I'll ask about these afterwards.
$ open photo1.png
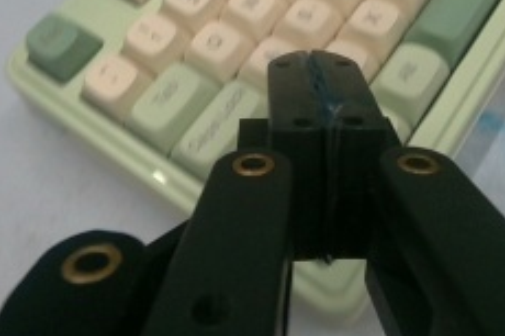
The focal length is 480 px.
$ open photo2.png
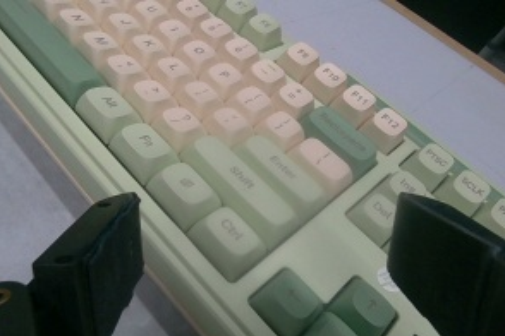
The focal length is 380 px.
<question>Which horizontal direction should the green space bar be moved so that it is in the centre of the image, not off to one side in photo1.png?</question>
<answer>Left</answer>
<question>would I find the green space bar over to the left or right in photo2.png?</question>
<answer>Left</answer>
